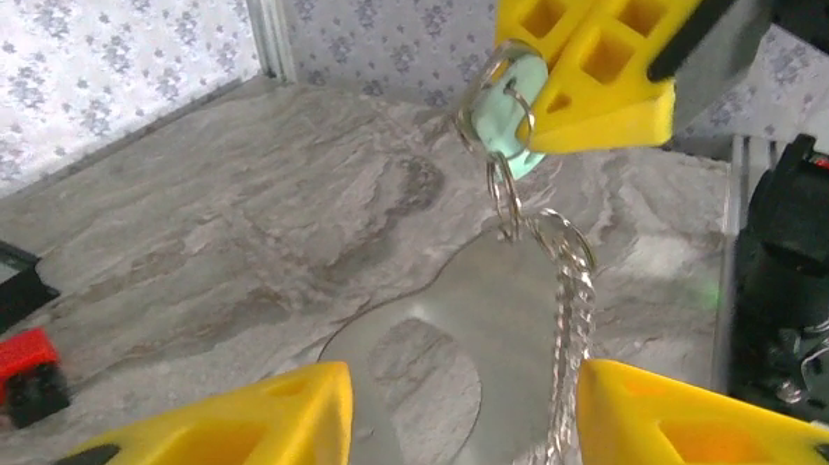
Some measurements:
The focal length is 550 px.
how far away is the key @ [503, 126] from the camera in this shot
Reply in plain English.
Seen from the camera, the key @ [503, 126] lies at a depth of 0.127 m.

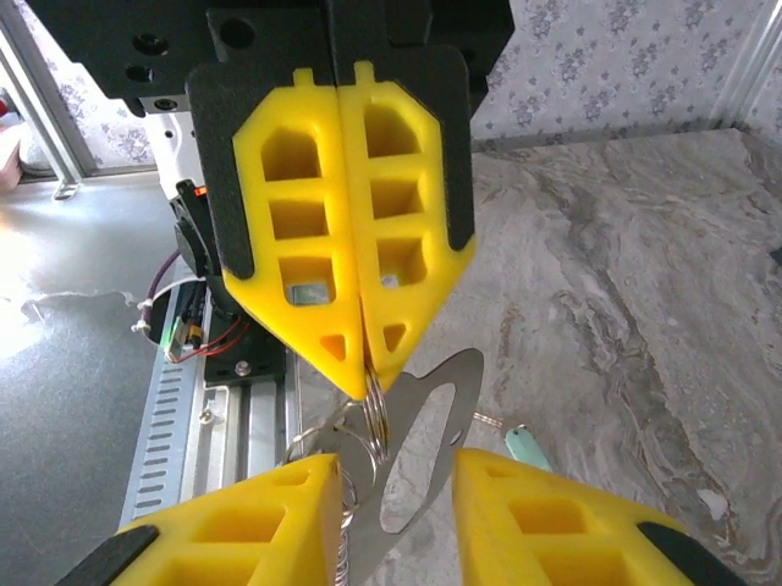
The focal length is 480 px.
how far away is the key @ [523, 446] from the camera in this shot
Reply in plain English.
Seen from the camera, the key @ [523, 446] lies at a depth of 0.370 m.

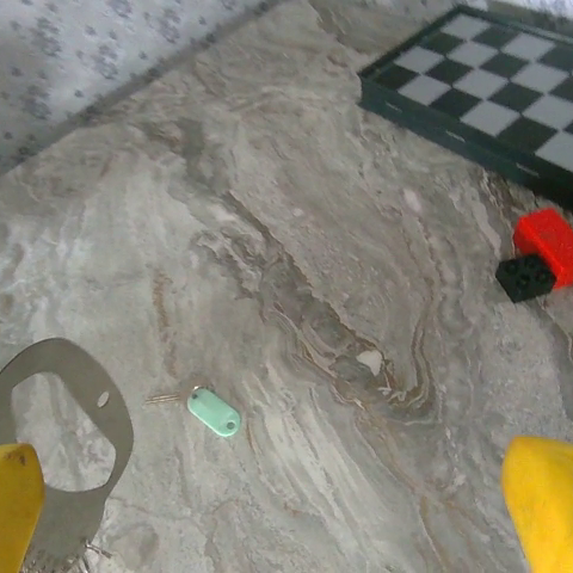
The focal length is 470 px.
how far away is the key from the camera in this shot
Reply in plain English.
Seen from the camera, the key lies at a depth of 0.368 m.

